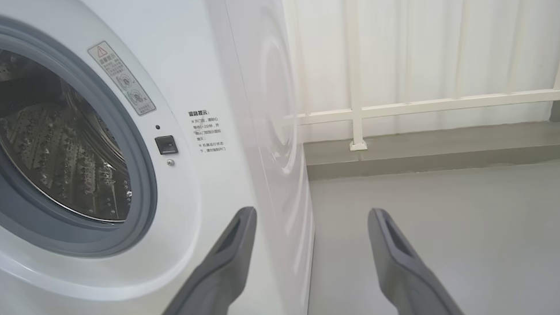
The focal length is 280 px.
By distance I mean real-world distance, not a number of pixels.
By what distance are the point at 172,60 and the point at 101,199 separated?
44.2cm

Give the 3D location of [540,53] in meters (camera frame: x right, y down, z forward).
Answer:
(0.912, -0.366, 0.912)

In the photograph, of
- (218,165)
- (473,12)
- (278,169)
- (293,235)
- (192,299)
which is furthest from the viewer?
(473,12)

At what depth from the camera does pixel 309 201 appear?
0.734m

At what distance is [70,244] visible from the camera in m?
0.446

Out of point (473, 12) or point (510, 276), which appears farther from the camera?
point (473, 12)

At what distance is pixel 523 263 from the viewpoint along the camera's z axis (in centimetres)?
57.8

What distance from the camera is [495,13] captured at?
893 mm

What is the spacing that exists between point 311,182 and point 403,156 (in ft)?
1.170

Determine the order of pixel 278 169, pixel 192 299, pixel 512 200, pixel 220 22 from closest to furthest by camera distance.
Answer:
pixel 192 299 → pixel 220 22 → pixel 278 169 → pixel 512 200

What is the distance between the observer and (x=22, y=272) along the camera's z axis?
47.3cm

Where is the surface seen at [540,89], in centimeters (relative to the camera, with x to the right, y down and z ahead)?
(95.6, -25.4, 95.6)

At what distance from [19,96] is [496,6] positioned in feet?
4.225

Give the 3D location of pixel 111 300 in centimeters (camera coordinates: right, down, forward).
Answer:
(-26.8, 22.8, 45.8)

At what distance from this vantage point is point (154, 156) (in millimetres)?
347

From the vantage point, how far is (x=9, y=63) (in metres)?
0.464

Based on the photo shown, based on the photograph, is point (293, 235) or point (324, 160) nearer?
point (293, 235)

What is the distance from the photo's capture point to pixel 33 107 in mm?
560

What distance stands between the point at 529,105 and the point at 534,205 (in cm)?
52.9

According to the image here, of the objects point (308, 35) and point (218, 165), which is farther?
point (308, 35)

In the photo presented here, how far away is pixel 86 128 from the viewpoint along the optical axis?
2.128 feet

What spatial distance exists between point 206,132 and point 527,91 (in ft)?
3.969

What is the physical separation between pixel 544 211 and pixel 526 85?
20.54 inches
